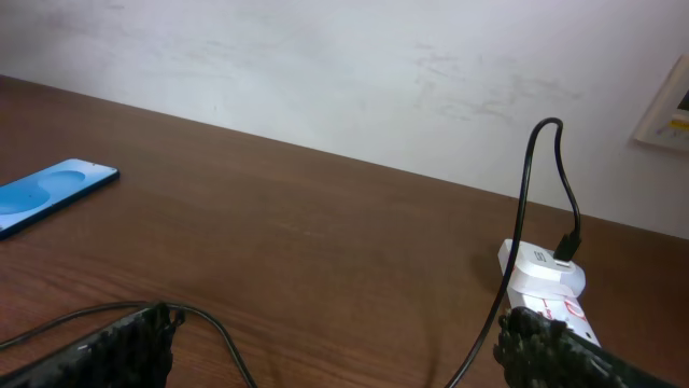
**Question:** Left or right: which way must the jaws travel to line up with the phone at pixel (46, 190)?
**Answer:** Looks like left.

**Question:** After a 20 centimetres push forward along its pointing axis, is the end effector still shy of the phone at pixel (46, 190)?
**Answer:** yes

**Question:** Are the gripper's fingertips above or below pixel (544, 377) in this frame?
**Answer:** The gripper's fingertips appear above pixel (544, 377) in the frame.

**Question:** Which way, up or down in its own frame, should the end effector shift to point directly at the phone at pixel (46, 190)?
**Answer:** The gripper should go down.

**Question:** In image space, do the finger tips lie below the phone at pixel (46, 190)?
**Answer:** Yes.

